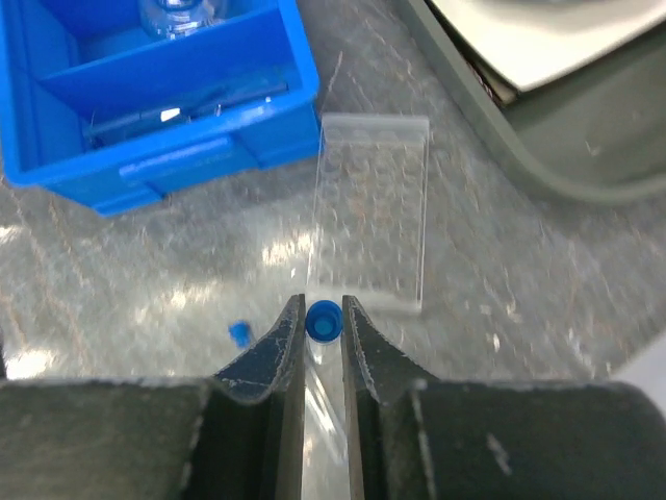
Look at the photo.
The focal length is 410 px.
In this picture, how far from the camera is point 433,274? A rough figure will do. 12 in
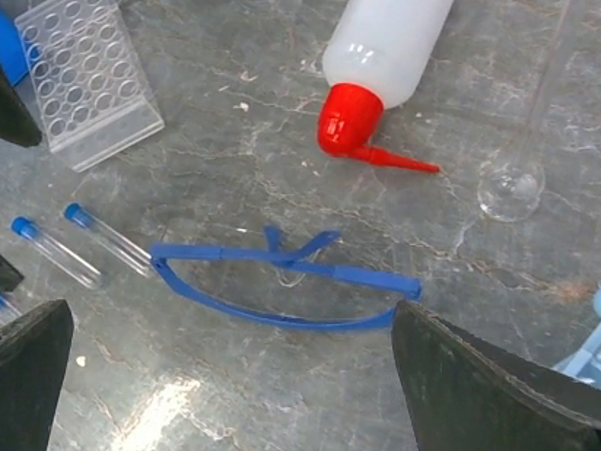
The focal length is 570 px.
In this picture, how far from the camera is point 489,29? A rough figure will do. 15 in
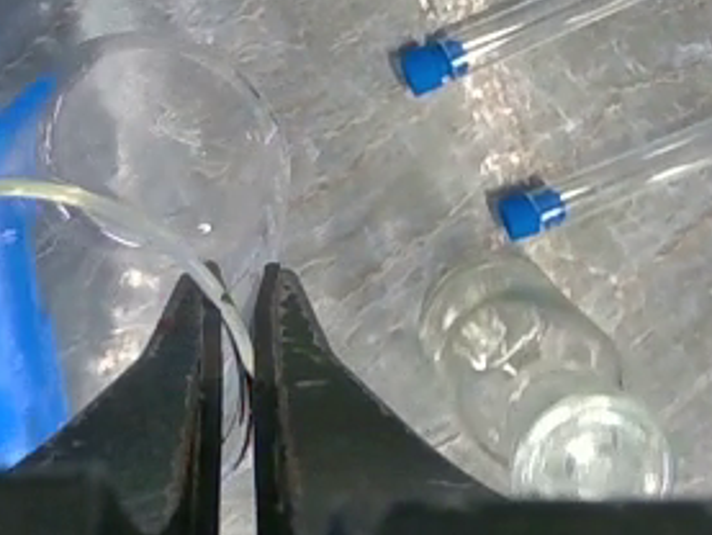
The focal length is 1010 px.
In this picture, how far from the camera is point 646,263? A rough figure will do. 13 in
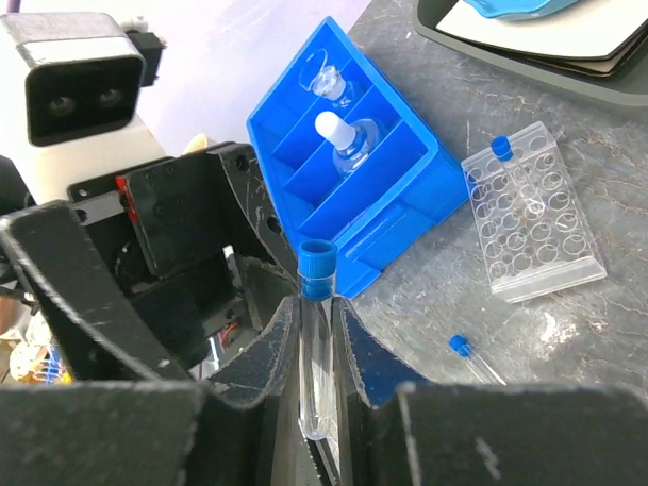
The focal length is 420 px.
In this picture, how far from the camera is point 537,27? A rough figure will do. 15 in
